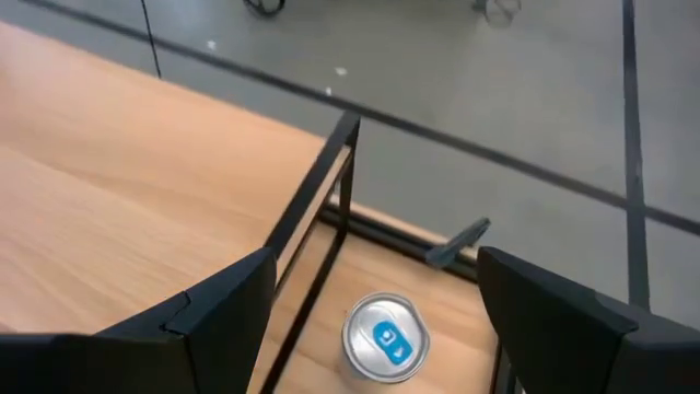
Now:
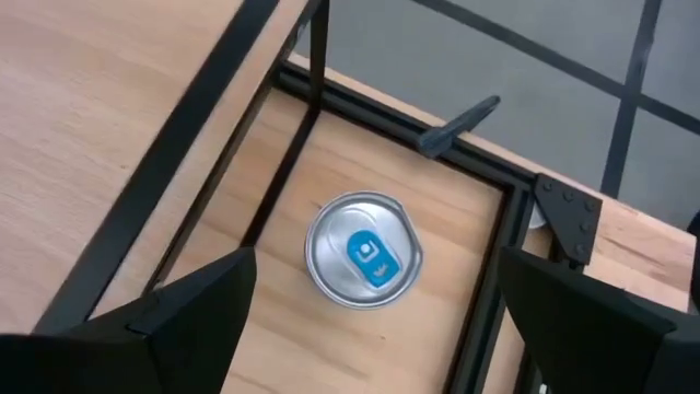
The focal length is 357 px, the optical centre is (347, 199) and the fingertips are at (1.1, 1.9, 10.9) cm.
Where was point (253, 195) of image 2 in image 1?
[293, 306]
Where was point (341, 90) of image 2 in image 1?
[362, 218]
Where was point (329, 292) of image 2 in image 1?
[363, 371]
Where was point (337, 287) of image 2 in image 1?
[368, 366]
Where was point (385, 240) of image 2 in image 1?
[400, 328]
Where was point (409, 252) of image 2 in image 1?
[419, 337]
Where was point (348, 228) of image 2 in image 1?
[373, 320]
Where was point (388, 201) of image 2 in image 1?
[401, 300]
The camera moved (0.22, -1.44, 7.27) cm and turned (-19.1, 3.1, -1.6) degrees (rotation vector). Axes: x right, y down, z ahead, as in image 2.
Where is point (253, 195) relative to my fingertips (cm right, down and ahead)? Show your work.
Same point in image 1: (293, 306)
Lens distortion: small
With the camera's turn undone = (293, 306) rotated by (19.1, -3.1, 1.6) degrees = (274, 183)
Shift in x = 274 - 253 = 21 px
Pixels from centre = 274 - 347 = -73 px
Depth = (focal length × move right - pixels from centre × move ahead) / shift = (357 × 0.22 - (-73) × 7.27) / 21 = (78.54 - (-530.71)) / 21 = 609.25 / 21 = 29.0 cm
Right of the camera = (x - centre x) × depth / focal length = (253 - 347) × 29.0 / 357 = -7.6 cm
Down from the camera = (y - centre y) × depth / focal length = (195 - 199) × 29.0 / 357 = -0.3 cm
From the fingertips = (right, down, depth) - fingertips = (-7.6, -0.3, 29.0) - (1.1, 1.9, 10.9) = (-8.7, -2.2, 18.1) cm
Between the fingers? no
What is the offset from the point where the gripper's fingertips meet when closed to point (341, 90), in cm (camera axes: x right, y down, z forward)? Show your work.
Same point in image 1: (362, 218)
Lens distortion: small
With the camera's turn undone = (362, 218) rotated by (19.1, -3.1, 1.6) degrees = (344, 96)
Shift in y = 96 - 90 = 6 px, too small to triangulate
Depth by eye ≈ 30.4 cm
Right of the camera = (x - centre x) × depth / focal length = (341 - 347) × 30.4 / 357 = -0.5 cm
Down from the camera = (y - centre y) × depth / focal length = (90 - 199) × 30.4 / 357 = -9.3 cm
From the fingertips = (right, down, depth) - fingertips = (-0.5, -9.3, 30.4) - (1.1, 1.9, 10.9) = (-1.6, -11.2, 19.5) cm
Between the fingers? no
